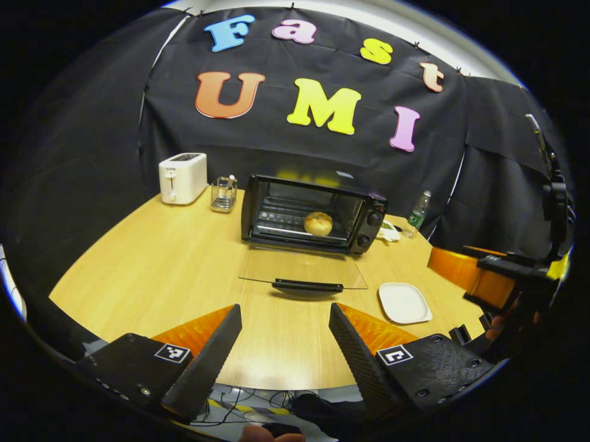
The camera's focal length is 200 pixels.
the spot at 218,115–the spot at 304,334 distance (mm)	898
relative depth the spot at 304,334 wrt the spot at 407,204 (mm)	-699
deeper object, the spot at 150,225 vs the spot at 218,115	spot at 218,115
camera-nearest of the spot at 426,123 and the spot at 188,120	spot at 188,120
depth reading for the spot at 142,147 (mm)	635
